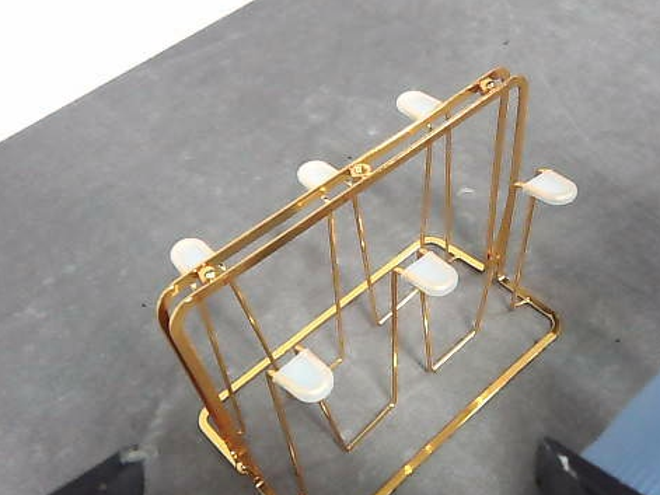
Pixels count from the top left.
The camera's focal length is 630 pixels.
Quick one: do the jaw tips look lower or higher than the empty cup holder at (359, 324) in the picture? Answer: lower
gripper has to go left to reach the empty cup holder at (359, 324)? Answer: no
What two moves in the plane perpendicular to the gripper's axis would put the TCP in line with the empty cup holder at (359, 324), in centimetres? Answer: 1.2 cm right, then 10.1 cm down
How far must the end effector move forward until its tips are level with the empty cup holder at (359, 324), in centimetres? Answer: around 32.4 cm
